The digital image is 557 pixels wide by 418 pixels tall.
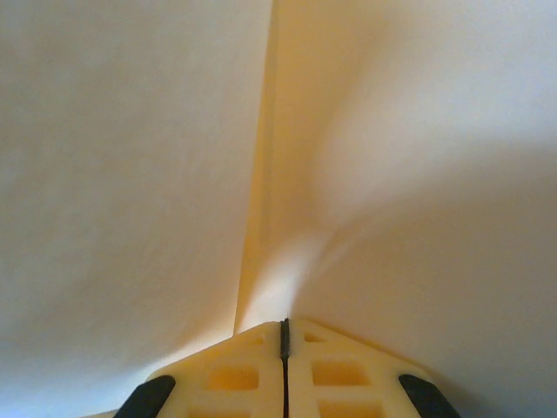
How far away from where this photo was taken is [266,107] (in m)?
0.091

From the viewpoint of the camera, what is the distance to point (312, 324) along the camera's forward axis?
0.084 m

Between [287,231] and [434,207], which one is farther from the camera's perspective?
[287,231]

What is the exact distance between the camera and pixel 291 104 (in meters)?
0.085

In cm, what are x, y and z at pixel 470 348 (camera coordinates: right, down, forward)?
(3.4, 2.4, 6.0)

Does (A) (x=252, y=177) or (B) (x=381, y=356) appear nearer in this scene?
(B) (x=381, y=356)

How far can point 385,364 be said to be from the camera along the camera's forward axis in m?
0.067

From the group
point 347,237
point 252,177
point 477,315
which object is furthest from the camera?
point 252,177

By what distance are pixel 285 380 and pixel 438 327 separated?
0.100ft

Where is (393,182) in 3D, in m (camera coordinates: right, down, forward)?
(0.023, -0.006, 0.067)

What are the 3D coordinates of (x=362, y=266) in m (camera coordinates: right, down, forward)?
(0.019, 0.012, 0.076)

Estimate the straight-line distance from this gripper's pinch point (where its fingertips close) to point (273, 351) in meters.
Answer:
0.021

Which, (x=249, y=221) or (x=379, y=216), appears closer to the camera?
(x=379, y=216)

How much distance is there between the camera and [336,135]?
7.7 cm

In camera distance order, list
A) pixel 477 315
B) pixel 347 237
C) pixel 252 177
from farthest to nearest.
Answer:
pixel 252 177 > pixel 347 237 > pixel 477 315

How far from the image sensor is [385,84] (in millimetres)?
67

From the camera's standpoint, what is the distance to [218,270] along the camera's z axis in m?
0.103

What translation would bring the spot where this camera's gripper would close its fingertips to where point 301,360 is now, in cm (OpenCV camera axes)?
(0.3, -0.5, -2.4)

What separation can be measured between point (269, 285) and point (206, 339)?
0.028 metres

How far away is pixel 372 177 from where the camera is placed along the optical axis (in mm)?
72

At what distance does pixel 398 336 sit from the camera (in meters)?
0.071

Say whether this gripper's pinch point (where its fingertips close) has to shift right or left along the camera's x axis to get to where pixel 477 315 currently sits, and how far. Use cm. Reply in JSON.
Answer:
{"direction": "right", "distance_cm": 3.2}

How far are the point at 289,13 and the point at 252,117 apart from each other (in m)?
0.026

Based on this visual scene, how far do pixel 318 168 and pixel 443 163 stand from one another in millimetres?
30

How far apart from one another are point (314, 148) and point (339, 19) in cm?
2.8
